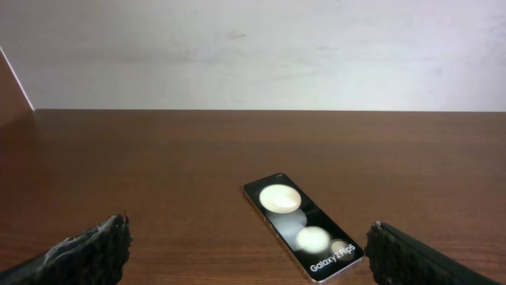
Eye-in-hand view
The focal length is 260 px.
The planar move that aligns the end effector with the phone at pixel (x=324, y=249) is 8.0 centimetres right and 16.0 centimetres down.
